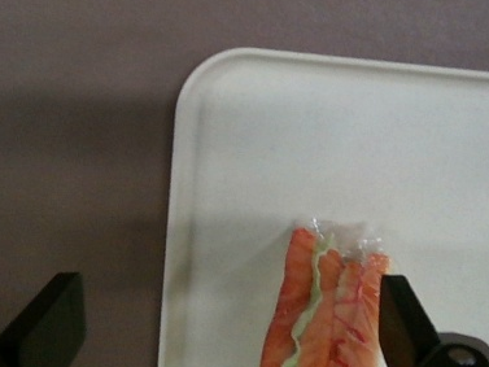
Seen from the wrist camera, the sandwich at (x=324, y=336) sits off the gripper axis vertically, at 0.041 m down.
Distance from the fingertips to the tray at (x=476, y=182): 0.154 m.
For the fingers to line up with the sandwich at (x=324, y=336), the hand should shift 0.033 m right.
Only counting the approach direction, the sandwich at (x=324, y=336) is forward of the fingertip plane by 0.034 m.
